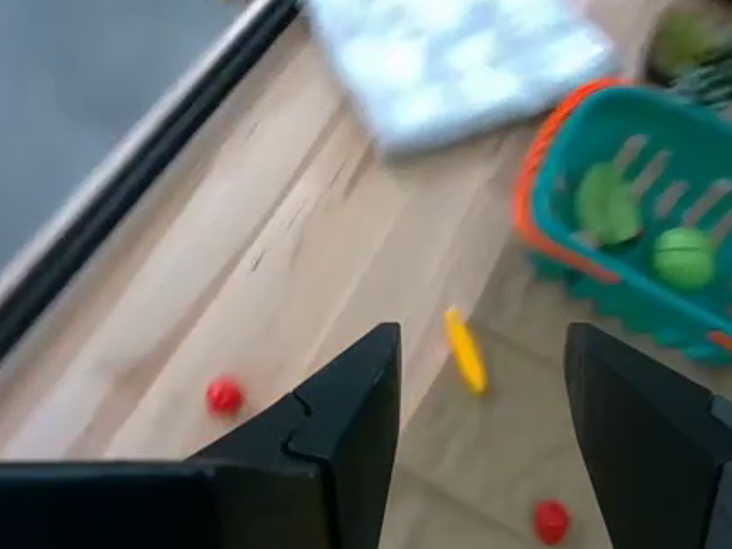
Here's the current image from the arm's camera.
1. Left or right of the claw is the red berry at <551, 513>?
Easy: right.
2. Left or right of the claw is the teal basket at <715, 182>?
Easy: right.
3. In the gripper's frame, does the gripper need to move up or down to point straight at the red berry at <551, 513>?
Move down.
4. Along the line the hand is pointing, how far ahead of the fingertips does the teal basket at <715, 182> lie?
356mm along the approach axis.
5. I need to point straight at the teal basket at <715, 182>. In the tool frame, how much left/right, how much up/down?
The gripper should go 215mm right and 44mm down.
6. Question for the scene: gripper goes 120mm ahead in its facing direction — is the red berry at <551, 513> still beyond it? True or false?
true
